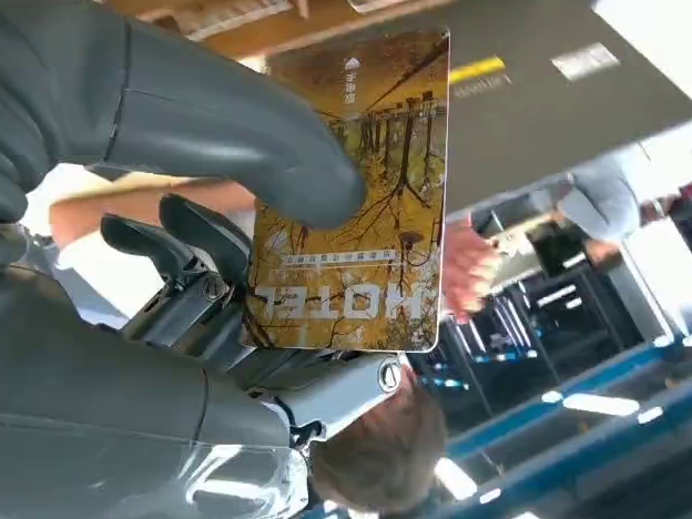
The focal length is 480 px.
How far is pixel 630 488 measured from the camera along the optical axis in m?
3.067

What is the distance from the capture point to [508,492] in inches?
127.98

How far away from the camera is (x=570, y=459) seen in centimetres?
330.7

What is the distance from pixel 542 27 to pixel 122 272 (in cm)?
54.6

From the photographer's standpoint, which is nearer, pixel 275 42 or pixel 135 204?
pixel 275 42

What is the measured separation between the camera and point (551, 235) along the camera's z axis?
9.167 ft

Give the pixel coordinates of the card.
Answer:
(358,206)

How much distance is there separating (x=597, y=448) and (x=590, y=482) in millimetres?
242

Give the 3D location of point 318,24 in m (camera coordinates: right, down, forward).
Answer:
(-0.016, -0.137, 0.282)

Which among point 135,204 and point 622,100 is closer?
point 622,100

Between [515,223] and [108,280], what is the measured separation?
7.878ft

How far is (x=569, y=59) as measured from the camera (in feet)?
1.542

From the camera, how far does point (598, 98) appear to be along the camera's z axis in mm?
443

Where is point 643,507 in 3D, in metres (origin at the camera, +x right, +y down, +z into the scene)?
(1.840, 1.533, 2.869)

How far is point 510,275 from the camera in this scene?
9.611 feet

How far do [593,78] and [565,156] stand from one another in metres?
0.111

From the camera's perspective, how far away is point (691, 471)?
2967mm
